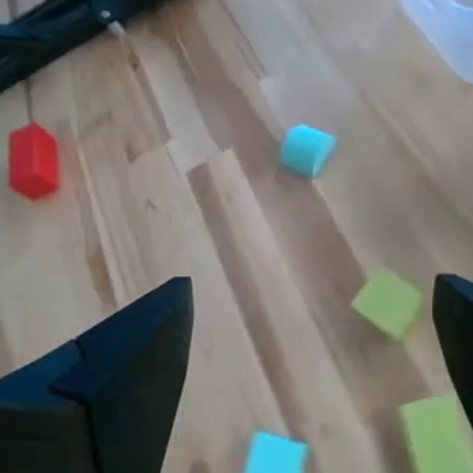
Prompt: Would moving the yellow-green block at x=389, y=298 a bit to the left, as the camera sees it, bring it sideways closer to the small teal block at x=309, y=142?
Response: yes

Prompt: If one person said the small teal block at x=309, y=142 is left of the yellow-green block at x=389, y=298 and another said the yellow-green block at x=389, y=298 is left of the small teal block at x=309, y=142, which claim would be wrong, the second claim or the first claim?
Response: the second claim

